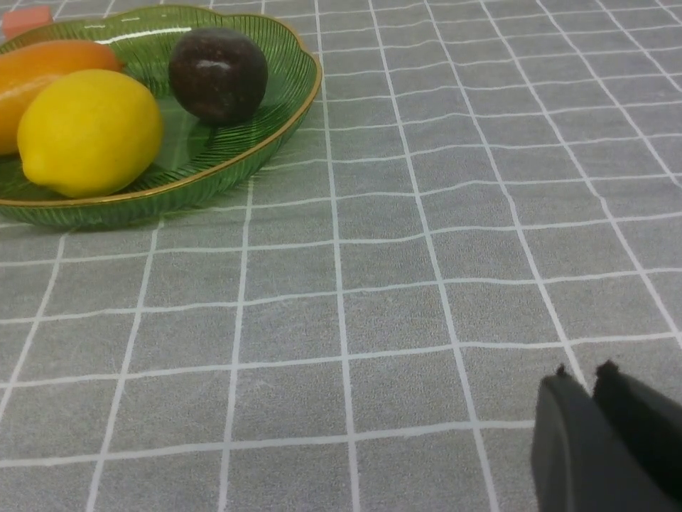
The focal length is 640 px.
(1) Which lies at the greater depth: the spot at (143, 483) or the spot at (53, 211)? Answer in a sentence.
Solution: The farther one is the spot at (53, 211).
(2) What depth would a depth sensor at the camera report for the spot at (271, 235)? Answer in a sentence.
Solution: That's 345 millimeters.
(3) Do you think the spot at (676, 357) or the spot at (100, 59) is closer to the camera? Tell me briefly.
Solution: Should be the spot at (676, 357).
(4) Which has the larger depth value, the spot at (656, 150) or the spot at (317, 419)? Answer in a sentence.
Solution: That would be the spot at (656, 150).
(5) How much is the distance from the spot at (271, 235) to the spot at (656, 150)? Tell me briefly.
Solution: ~238 millimeters
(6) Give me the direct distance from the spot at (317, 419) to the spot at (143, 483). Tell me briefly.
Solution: Looks like 69 millimeters.
